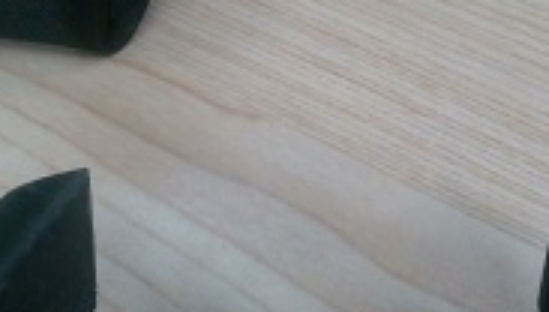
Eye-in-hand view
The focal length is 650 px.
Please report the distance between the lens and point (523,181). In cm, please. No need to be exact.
13 centimeters
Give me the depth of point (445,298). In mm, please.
119 millimeters
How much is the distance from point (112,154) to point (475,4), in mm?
95 millimeters
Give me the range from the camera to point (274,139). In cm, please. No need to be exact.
14 centimeters
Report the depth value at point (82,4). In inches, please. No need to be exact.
5 inches
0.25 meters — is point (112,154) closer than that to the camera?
yes
